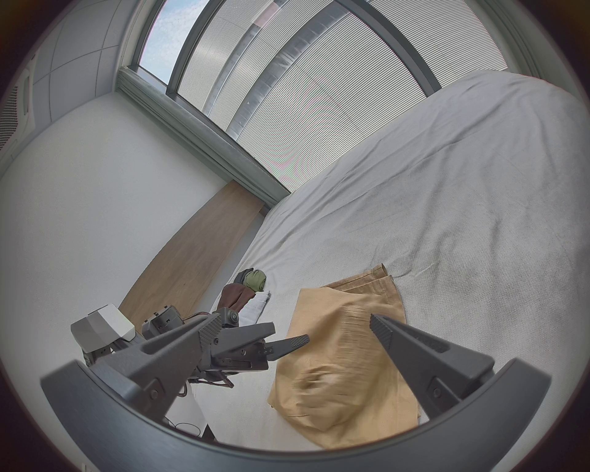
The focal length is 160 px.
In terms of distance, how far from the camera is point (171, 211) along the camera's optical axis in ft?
3.25

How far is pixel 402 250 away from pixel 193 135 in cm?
164.9

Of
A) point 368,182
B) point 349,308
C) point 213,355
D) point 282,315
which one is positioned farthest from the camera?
point 368,182

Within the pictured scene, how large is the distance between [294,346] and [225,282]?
96.4 centimetres

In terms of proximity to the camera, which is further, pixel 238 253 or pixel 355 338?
pixel 238 253

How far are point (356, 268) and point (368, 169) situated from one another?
42.9 centimetres

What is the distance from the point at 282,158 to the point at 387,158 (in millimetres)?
959

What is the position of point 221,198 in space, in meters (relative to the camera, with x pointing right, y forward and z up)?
(-0.623, 1.256, 0.322)

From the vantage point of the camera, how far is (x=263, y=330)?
0.445ft

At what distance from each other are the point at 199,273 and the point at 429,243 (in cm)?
113.1

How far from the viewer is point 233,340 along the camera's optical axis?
0.13 m

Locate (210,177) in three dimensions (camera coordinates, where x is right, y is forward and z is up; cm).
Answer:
(-78.1, 132.9, 54.3)

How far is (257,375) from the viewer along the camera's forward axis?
298mm

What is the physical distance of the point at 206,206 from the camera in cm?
114.3

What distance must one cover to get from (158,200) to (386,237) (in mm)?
1393

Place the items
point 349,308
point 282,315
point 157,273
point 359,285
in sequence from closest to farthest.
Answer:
1. point 349,308
2. point 359,285
3. point 282,315
4. point 157,273

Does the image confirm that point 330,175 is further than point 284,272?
Yes

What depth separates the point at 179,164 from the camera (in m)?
1.16

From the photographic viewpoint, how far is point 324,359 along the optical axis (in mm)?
199

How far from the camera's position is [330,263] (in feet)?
1.27

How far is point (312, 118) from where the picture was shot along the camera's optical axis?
98.6 centimetres

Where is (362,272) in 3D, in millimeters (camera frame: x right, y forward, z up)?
(132, 292, -71)

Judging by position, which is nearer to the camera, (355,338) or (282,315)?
(355,338)
